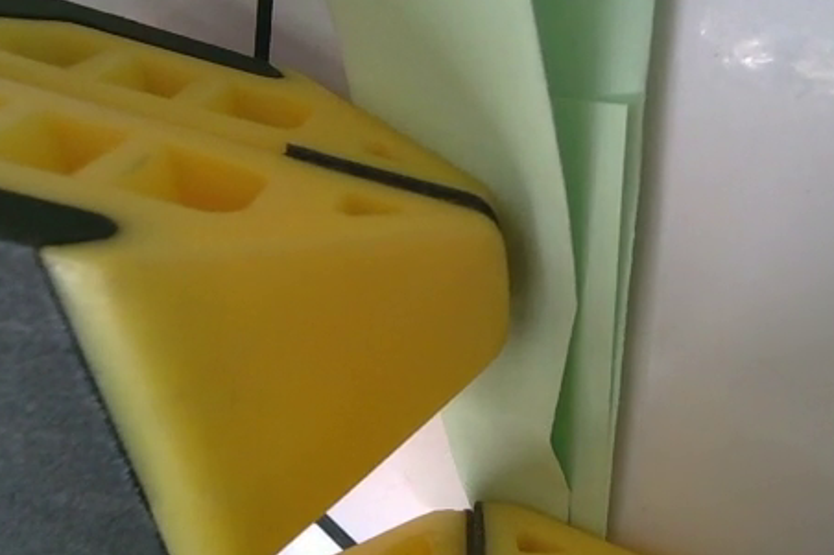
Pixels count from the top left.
Question: Is the fingertip distance to the paper near <480, 50> shorter than 29 millimetres?
Answer: No.

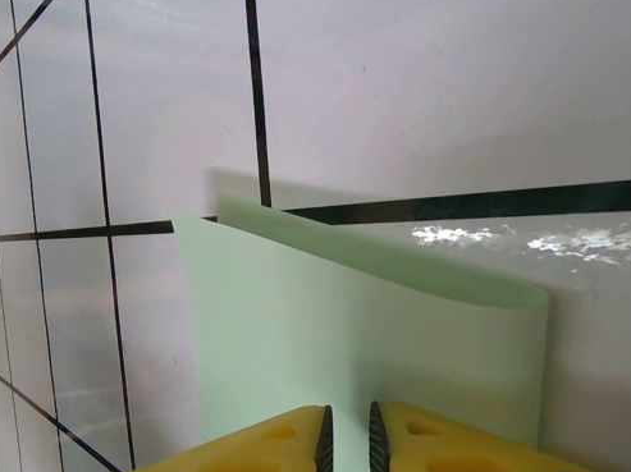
Question: Is the fingertip distance to the folded paper near <356, 353> shorter than 32 millimetres?
Answer: Yes.

